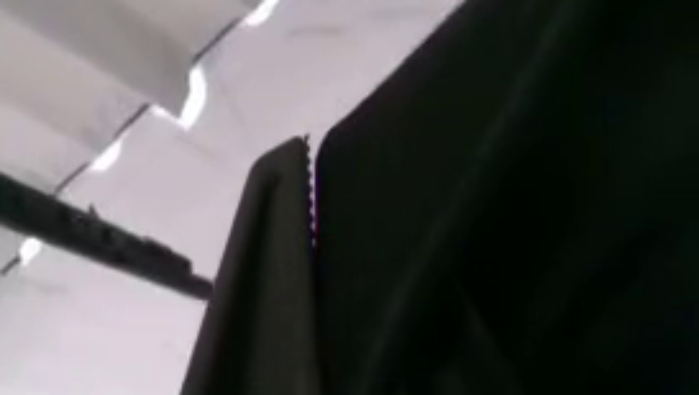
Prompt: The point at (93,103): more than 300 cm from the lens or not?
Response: no

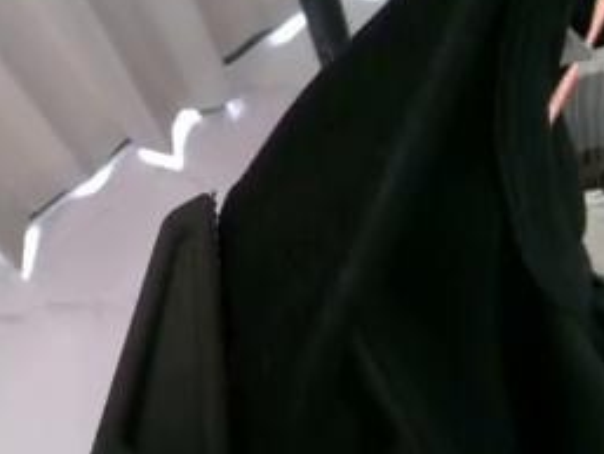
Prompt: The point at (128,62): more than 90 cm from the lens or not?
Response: yes

